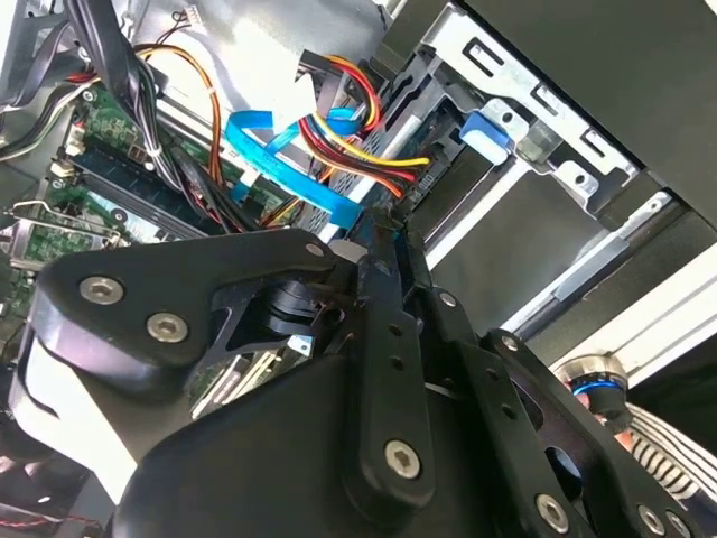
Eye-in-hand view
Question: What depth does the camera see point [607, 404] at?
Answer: 39.4 cm

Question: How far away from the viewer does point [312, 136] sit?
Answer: 15.7 cm

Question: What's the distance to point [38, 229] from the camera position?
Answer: 32.9 cm

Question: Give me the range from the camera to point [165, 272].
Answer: 7.9 cm

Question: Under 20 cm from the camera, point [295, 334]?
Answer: yes

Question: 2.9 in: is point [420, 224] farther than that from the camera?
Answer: yes

